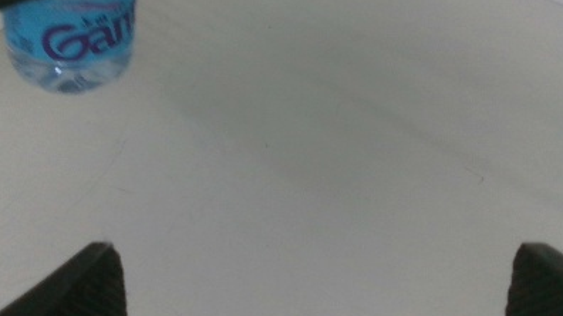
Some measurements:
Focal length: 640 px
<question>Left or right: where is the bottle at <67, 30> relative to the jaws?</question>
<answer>Left.</answer>
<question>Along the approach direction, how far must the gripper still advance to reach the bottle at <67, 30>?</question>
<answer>Roughly 18.1 centimeters.</answer>
